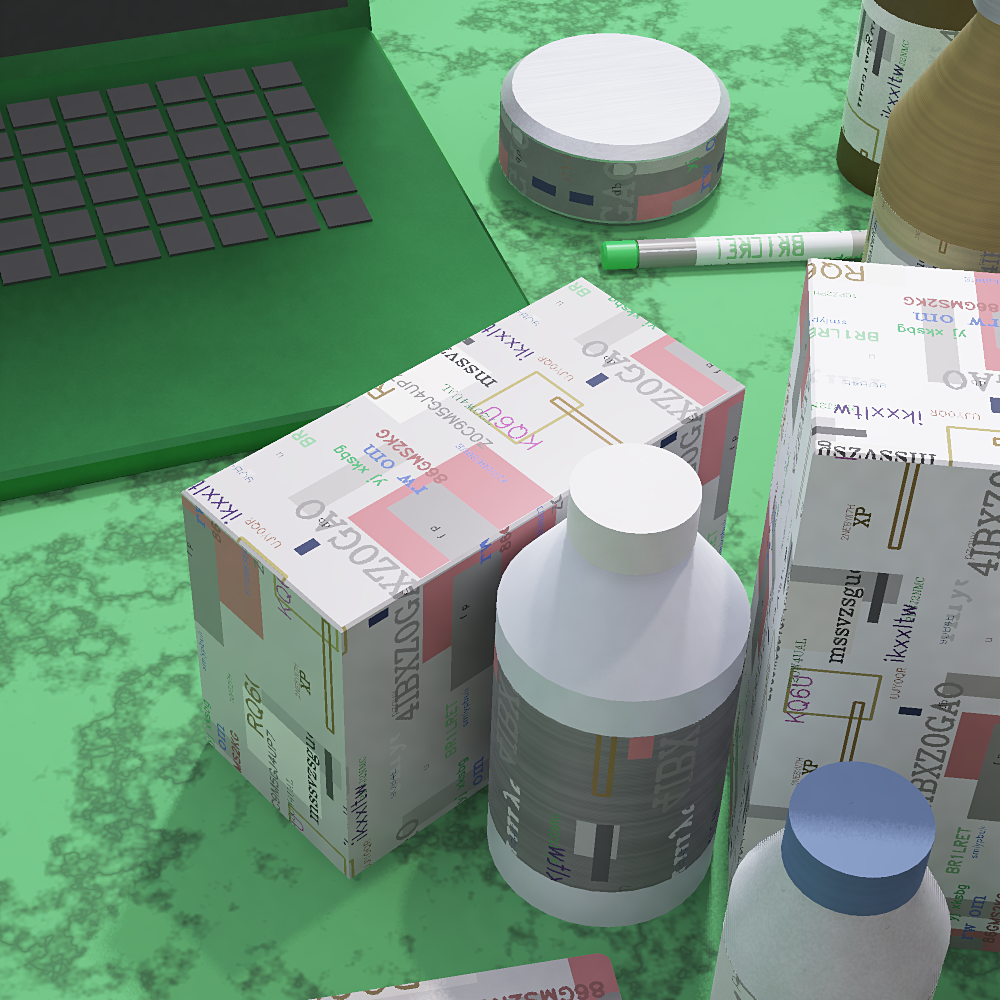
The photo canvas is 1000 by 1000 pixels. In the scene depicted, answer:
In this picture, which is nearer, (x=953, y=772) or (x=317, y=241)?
(x=953, y=772)

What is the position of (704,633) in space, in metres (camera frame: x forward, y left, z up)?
(0.468, -0.047, -0.031)

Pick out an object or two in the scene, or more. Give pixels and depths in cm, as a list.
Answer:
- bottle (838, 897): 41.4 cm
- can (613, 129): 73.2 cm

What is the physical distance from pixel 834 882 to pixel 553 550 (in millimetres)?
105

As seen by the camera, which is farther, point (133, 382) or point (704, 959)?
point (133, 382)

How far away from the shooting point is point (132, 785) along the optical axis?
1.812 feet

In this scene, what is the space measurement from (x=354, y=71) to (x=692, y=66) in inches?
5.25

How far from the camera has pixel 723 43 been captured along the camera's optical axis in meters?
0.846

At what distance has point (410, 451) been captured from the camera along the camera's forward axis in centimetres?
51.2

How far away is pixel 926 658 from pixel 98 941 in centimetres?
22.0

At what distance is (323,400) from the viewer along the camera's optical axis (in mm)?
653

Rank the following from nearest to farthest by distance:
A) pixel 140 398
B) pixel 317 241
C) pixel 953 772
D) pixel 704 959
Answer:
pixel 953 772
pixel 704 959
pixel 140 398
pixel 317 241

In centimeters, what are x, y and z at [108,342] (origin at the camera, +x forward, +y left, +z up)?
(67.2, 12.9, 5.2)

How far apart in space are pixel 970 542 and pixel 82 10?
0.484 metres

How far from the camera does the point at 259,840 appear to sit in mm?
540

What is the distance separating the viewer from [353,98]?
784mm

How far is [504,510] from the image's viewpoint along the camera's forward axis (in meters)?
0.497

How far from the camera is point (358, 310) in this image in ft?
2.257
